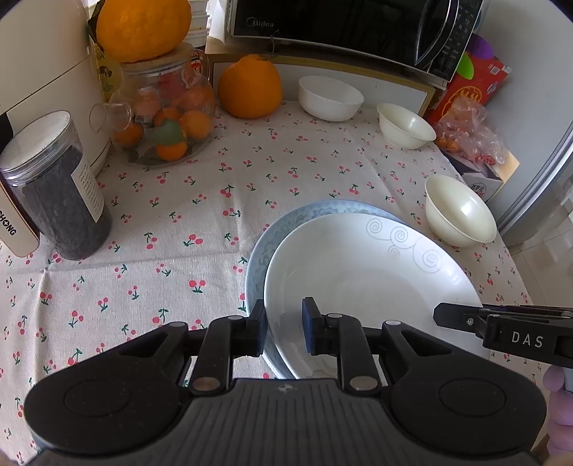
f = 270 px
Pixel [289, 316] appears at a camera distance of 15.5 centimetres.
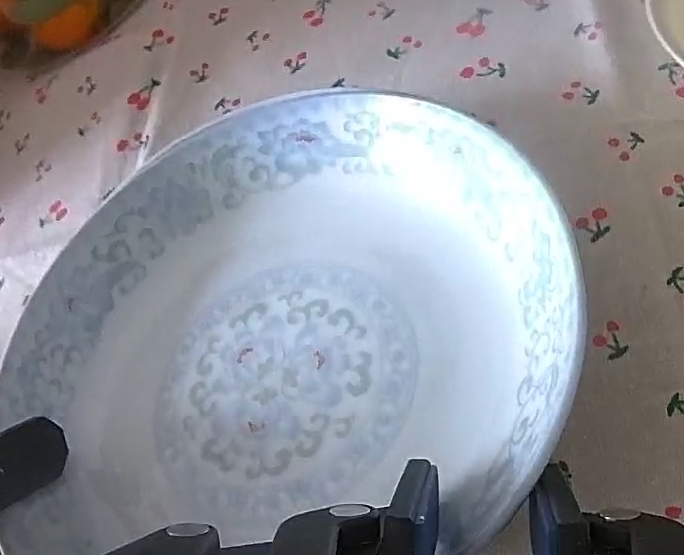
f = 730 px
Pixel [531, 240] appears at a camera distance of 16.2 centimetres.
